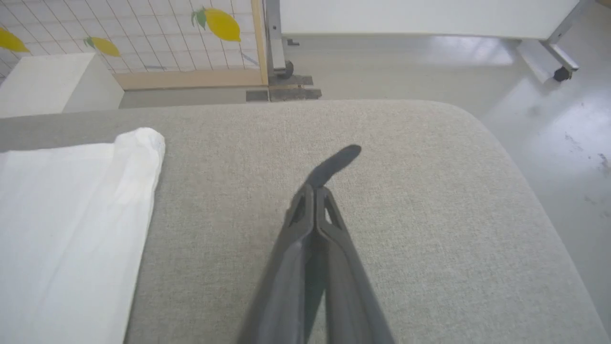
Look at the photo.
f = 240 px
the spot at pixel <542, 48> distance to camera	90.1 centimetres.
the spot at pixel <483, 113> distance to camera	76.2 centimetres.
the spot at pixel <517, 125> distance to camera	74.4 centimetres.
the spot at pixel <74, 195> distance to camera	18.7 centimetres.
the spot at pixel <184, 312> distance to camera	15.8 centimetres.
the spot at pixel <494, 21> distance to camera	79.2 centimetres.
